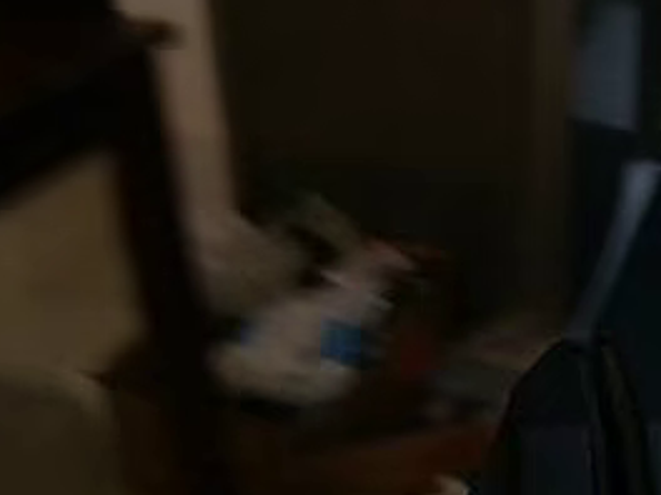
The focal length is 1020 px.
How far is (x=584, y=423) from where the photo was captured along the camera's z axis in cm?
8.0

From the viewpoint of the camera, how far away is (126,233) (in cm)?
83.7

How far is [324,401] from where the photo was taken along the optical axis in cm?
119.3

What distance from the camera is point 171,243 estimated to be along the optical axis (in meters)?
0.846

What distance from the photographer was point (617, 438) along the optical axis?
8.0 centimetres

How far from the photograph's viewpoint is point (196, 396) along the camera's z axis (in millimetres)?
916

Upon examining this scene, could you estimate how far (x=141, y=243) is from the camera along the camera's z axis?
0.839 meters
